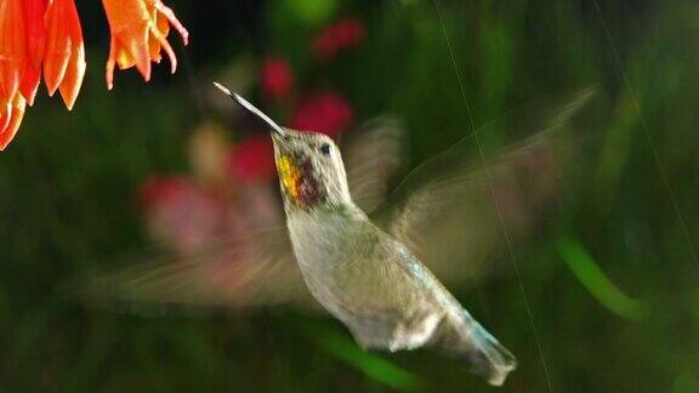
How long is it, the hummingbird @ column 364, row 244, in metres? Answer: It's 0.120 metres long.
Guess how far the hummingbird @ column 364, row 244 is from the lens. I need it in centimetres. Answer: Roughly 37.8 centimetres from the viewpoint.
